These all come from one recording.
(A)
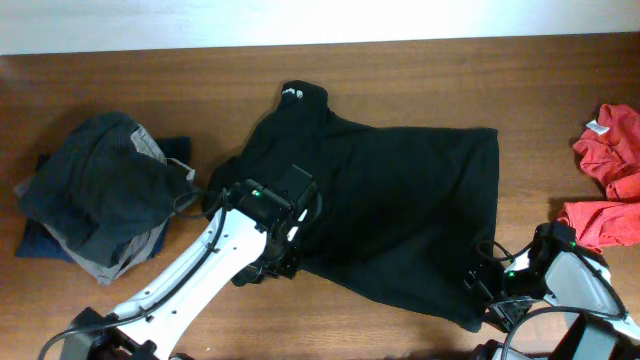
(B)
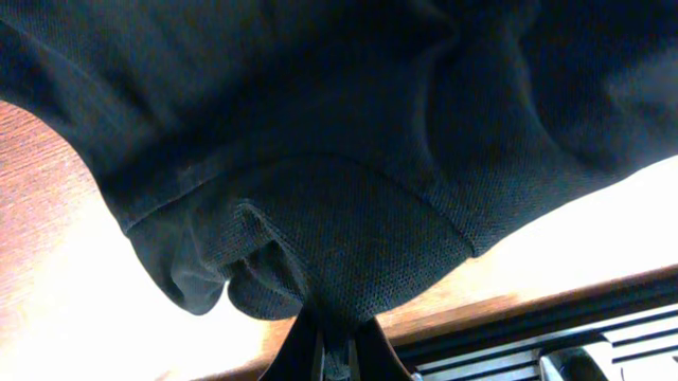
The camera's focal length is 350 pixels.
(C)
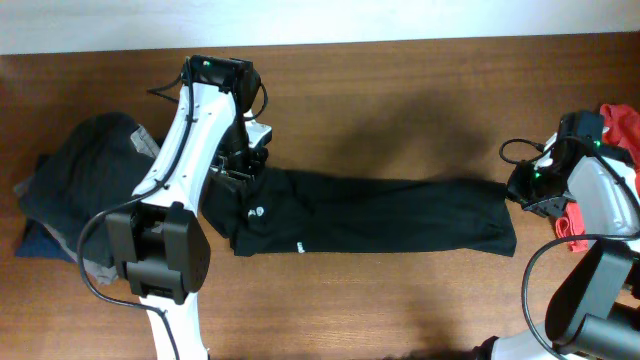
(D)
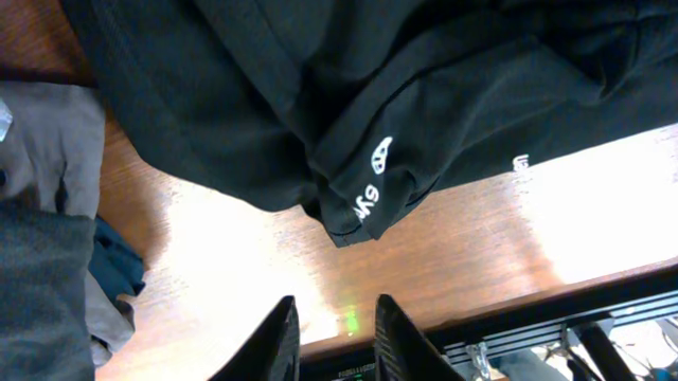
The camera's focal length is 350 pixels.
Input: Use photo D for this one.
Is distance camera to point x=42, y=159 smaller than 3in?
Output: no
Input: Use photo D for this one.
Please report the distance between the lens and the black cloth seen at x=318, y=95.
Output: 6.1in, roughly.
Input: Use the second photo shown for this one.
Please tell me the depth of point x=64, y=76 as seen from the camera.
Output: The depth is 6.2in.
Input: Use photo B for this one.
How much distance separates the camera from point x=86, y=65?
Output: It's 5.9in away.
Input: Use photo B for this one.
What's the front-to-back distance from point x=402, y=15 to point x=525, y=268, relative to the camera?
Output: Something like 3.2in.
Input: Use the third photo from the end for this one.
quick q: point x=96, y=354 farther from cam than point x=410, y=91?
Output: yes
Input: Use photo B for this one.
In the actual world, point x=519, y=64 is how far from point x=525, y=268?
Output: Around 5.5in.
